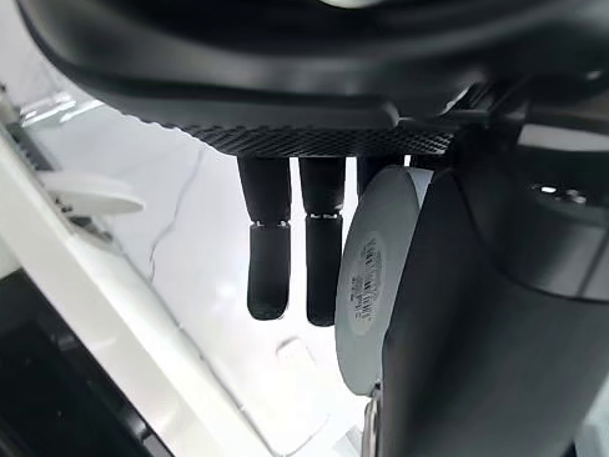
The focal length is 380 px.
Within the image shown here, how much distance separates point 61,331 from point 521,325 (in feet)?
1.47

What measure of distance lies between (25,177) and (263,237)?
1.092 ft

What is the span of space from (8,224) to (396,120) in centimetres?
41.8

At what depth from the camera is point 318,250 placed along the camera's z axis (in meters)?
0.16

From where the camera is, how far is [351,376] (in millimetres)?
120

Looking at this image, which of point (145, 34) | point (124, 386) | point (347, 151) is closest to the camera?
point (145, 34)

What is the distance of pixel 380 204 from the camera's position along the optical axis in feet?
0.34

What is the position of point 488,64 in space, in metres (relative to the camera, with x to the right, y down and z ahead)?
(0.025, -0.022, 0.049)

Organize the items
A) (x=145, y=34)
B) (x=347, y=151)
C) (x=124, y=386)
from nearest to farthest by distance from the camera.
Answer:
(x=145, y=34)
(x=347, y=151)
(x=124, y=386)

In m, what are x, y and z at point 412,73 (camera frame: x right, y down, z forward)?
(0.015, -0.022, 0.051)

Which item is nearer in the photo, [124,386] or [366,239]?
[366,239]

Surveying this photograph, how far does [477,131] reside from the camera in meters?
0.06

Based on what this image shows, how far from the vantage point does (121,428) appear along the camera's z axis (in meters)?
0.41

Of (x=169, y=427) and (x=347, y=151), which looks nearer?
(x=347, y=151)

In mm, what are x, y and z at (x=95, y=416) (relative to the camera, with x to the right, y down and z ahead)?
(-206, 187, 409)

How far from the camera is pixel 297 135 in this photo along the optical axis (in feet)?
0.31

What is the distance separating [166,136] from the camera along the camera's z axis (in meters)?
0.95

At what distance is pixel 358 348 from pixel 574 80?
3.58 inches

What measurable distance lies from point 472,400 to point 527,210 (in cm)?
3.6

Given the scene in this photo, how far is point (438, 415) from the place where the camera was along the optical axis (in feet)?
0.22

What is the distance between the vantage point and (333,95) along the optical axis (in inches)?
2.25

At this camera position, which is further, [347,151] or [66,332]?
[66,332]
